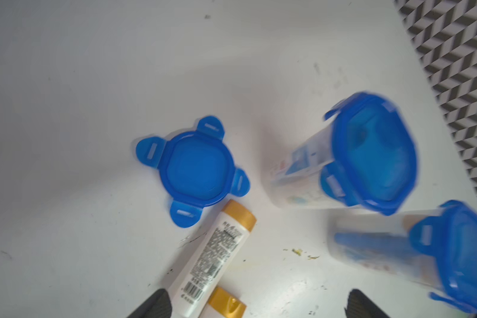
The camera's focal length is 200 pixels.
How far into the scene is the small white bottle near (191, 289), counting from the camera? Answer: 20.5 centimetres
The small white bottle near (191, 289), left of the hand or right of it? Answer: left
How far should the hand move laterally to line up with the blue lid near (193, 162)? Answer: 6.7 centimetres left
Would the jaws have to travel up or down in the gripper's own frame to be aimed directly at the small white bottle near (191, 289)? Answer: down
